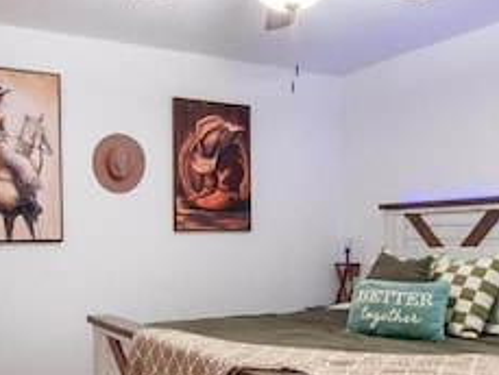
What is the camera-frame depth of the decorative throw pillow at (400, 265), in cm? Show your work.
Edges: (371, 262), (433, 272)
Actual size across the view ≈ 32.7 cm
Apparent size = √((433 - 371)² + (272 - 262)²) = 63 px
Focal length ≈ 610 px
Distance from the camera = focal length · actual size / apparent size = 610 · 32.7 / 63 = 316.6 cm
